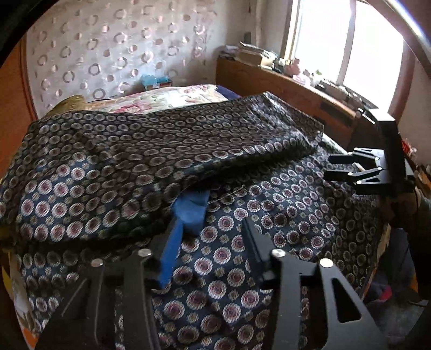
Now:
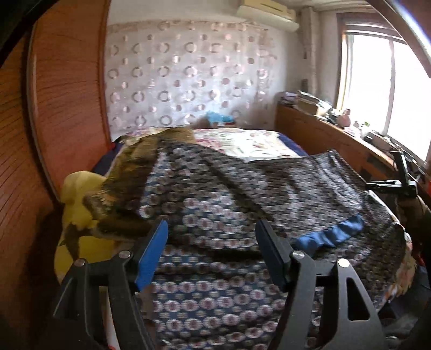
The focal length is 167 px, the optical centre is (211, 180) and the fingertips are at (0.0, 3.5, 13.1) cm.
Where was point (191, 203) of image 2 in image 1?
[31, 187]
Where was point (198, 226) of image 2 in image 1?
[35, 212]
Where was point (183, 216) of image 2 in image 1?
[21, 204]
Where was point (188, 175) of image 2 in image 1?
[47, 153]
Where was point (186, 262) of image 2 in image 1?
[43, 274]
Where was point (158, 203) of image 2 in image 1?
[11, 197]
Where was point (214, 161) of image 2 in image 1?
[84, 126]
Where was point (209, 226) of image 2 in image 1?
[47, 210]
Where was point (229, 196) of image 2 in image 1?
[83, 167]
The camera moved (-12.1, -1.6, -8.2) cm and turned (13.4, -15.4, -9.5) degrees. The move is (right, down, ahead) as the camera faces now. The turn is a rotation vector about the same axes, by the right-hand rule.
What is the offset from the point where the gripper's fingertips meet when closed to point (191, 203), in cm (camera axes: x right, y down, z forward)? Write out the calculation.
Match in image 1: (31, 187)
Lens distortion: too large to triangulate
Depth ≈ 22.0 cm
Right of the camera = (x - centre x) * depth / focal length = (191 - 211) * 22.0 / 167 = -2.6 cm
Down from the camera = (y - centre y) * depth / focal length = (203 - 180) * 22.0 / 167 = 3.0 cm
Offset = (right, down, depth) - fingertips = (-2.6, 3.0, 22.0) - (0.0, 3.5, 13.1) = (-2.6, -0.5, 8.9) cm
Between the fingers? no
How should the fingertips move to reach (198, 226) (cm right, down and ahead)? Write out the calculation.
Match in image 1: (35, 212)
Lens distortion: too large to triangulate
Depth ≈ 20.0 cm
Right of the camera = (x - centre x) * depth / focal length = (198 - 211) * 20.0 / 167 = -1.6 cm
Down from the camera = (y - centre y) * depth / focal length = (226 - 180) * 20.0 / 167 = 5.5 cm
Offset = (right, down, depth) - fingertips = (-1.6, 5.5, 20.0) - (0.0, 3.5, 13.1) = (-1.6, 2.0, 6.9) cm
Between the fingers? no
